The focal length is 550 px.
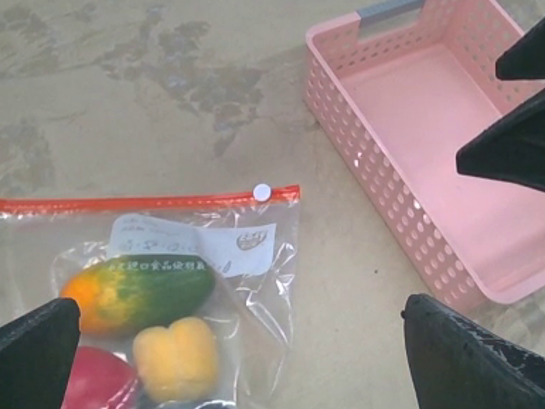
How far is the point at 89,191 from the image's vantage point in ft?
1.62

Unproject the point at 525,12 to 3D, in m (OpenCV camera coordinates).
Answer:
(0.313, -0.238, 0.681)

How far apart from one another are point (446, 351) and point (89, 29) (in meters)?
0.56

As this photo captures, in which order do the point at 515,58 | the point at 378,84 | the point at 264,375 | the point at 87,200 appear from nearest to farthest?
the point at 515,58 → the point at 264,375 → the point at 87,200 → the point at 378,84

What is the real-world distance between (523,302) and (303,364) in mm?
213

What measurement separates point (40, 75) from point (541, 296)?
1.724 feet

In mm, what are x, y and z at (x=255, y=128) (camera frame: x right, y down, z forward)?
(-17, -76, 549)

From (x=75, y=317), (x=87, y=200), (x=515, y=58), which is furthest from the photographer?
(x=87, y=200)

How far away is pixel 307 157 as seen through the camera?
540 millimetres

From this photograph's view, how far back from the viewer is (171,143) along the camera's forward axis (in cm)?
52.9

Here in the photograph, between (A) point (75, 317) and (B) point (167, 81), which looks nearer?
(A) point (75, 317)

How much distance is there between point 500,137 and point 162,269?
0.26m

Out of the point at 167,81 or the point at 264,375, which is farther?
the point at 167,81

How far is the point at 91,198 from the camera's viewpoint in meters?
0.49

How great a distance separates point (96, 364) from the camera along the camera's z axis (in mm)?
376

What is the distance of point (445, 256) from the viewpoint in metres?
0.44

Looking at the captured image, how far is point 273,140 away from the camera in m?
0.55

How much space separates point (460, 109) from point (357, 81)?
11.5 centimetres

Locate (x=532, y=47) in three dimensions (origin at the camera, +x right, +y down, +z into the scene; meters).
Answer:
(0.145, -0.087, 0.306)

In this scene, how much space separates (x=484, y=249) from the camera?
514mm

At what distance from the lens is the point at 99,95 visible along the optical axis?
545 mm

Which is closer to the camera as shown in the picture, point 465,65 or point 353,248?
point 353,248

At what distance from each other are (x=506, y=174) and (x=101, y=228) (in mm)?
343
